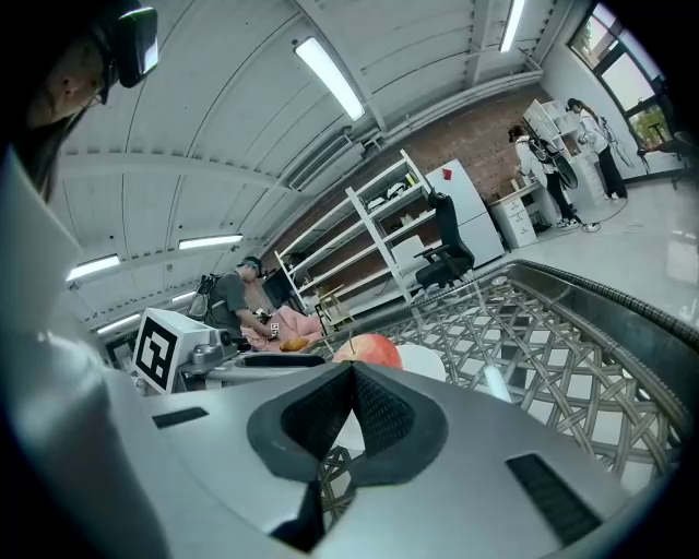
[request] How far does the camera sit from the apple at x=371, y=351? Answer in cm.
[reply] approx. 15.8 cm
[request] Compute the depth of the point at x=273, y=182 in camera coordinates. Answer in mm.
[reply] approx. 2298 mm
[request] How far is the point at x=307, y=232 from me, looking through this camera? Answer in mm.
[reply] approx. 2812 mm
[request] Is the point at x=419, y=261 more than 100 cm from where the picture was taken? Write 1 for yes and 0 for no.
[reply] 1
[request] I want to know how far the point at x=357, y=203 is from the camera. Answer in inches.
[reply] approx. 93.2 in
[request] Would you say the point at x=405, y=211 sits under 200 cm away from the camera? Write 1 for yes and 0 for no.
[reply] 0
